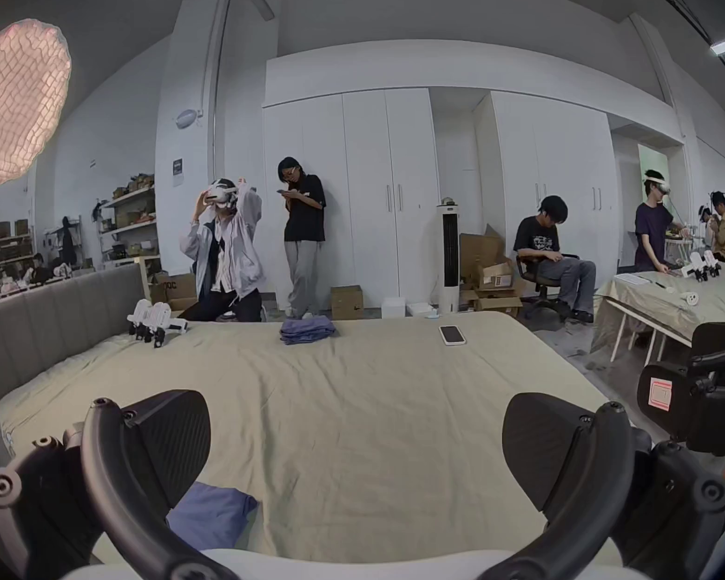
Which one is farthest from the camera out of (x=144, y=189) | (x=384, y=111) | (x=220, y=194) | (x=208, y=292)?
(x=144, y=189)

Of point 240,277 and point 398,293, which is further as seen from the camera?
point 398,293

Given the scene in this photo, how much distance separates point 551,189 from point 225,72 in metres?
4.484

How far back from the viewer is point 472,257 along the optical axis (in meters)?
2.551

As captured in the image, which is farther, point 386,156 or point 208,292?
point 386,156

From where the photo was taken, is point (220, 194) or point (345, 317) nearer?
point (220, 194)

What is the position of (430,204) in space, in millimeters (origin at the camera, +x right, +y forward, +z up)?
(683, 2476, 845)

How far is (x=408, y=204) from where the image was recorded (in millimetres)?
2498

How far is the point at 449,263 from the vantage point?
2277mm

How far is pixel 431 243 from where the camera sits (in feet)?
8.450

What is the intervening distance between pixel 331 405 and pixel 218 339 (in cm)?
67.9

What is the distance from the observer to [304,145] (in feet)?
7.945

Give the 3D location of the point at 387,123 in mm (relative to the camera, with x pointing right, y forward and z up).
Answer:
(265, 2300, 1672)

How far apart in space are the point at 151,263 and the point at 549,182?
552.4cm

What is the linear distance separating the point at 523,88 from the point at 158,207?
485.0 cm

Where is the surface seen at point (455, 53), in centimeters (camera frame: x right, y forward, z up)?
(107.6, 201.7, 261.4)

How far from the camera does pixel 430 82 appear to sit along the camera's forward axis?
2148 mm

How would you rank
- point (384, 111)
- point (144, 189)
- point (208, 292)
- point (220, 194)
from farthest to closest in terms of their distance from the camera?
1. point (144, 189)
2. point (384, 111)
3. point (208, 292)
4. point (220, 194)

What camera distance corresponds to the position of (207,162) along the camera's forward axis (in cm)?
256.8

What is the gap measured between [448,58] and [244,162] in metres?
2.791

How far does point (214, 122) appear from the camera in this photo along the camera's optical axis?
8.448 feet

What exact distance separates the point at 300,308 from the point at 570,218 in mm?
3160

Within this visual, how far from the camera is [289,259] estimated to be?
245.4 cm
